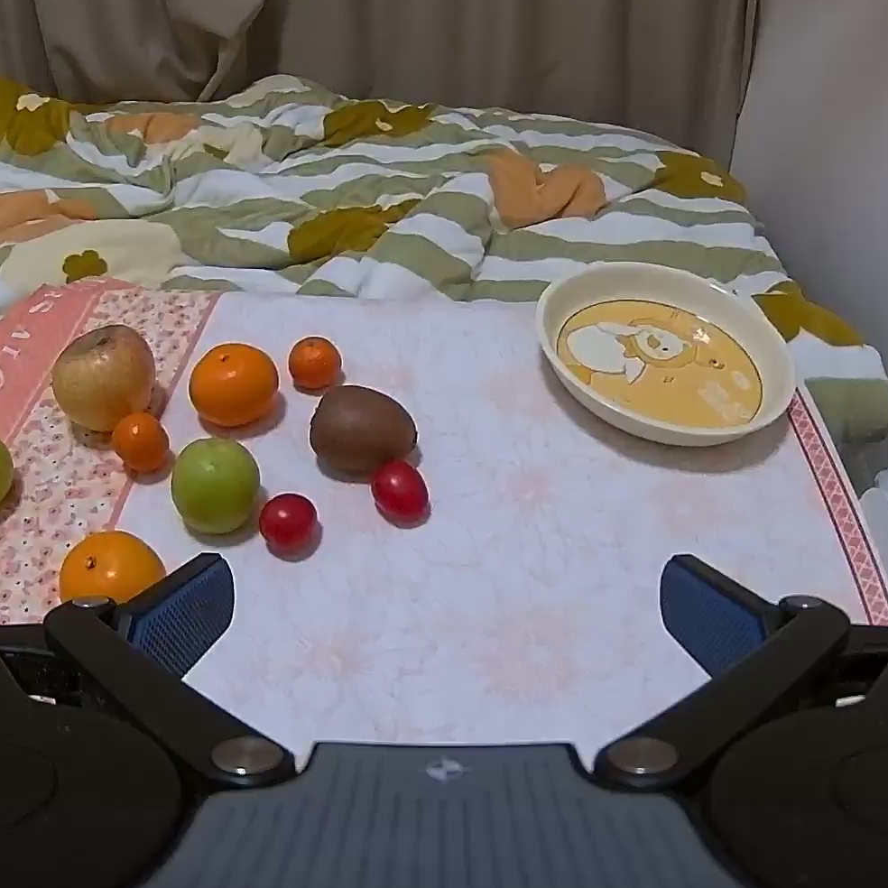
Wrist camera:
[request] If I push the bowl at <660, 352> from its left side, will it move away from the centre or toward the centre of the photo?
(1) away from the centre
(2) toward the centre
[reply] 1
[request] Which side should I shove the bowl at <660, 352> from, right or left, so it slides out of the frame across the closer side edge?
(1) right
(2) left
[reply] 2
